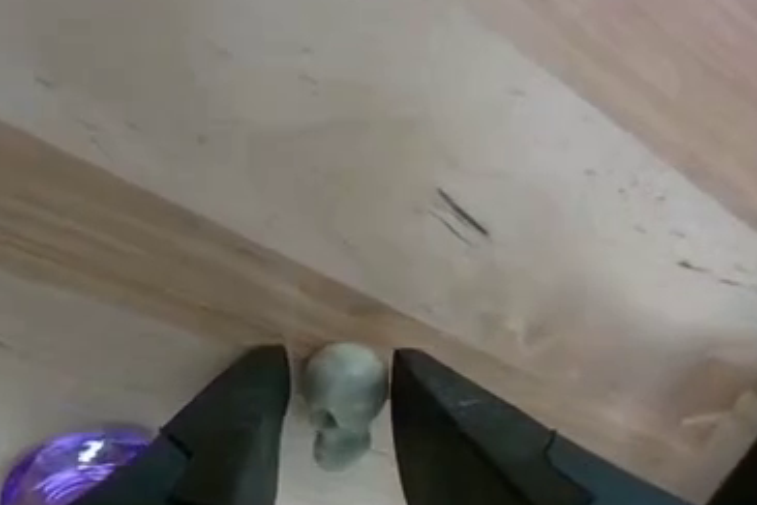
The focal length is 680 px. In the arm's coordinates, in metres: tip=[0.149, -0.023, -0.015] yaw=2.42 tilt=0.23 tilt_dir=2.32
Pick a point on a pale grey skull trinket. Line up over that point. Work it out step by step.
Pale grey skull trinket: pixel (344, 394)
Where the gripper would land: (350, 386)
Offset right in the picture: about -0.002 m
Offset up in the picture: about -0.001 m
Picture right, in the arm's axes = (cos(yaw), sin(yaw)) = (cos(2.42), sin(2.42)) = (-0.751, 0.661)
Picture up, in the arm's axes = (-sin(yaw), cos(yaw)) = (-0.661, -0.751)
Move = offset right * picture right + offset up * picture up = -0.002 * (-0.751, 0.661) + (-0.001) * (-0.661, -0.751) = (0.002, -0.001) m
Goal = tip + move = (0.149, -0.023) + (0.002, -0.001) = (0.151, -0.024) m
Length of the move = sqrt(0.002^2 + (-0.001)^2) = 0.002 m
Lined up to begin with (within 0.02 m)? 0.002 < 0.02, so yes
